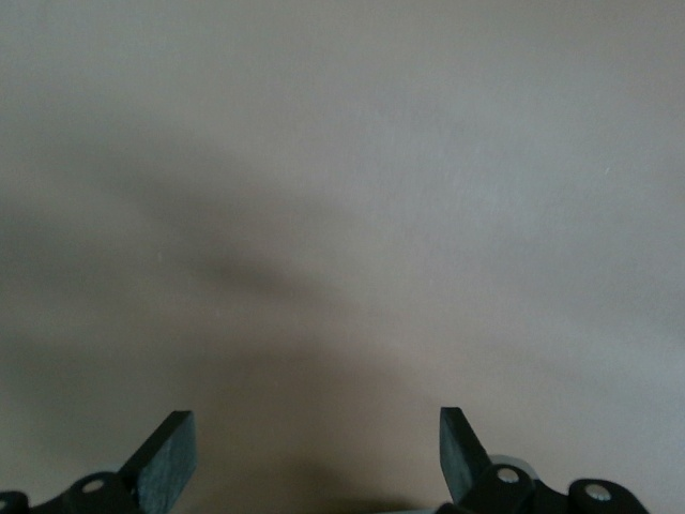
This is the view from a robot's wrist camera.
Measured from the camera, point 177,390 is 35 cm away.
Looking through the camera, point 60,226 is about 32 cm away.
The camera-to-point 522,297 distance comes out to 35 cm.
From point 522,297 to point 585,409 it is 13 cm.
